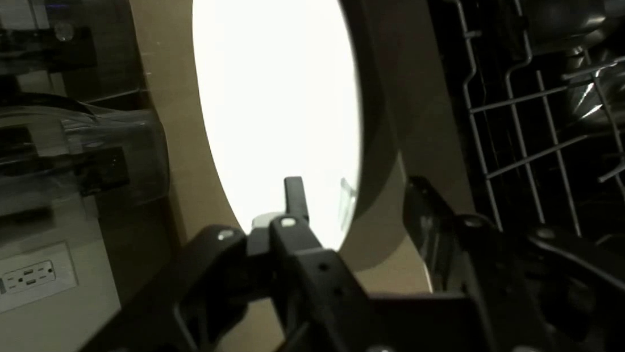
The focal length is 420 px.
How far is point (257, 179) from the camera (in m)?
0.28
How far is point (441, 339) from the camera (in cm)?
8.3
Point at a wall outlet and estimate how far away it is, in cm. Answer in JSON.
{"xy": [27, 277], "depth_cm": 66.3}
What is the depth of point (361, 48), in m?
0.20
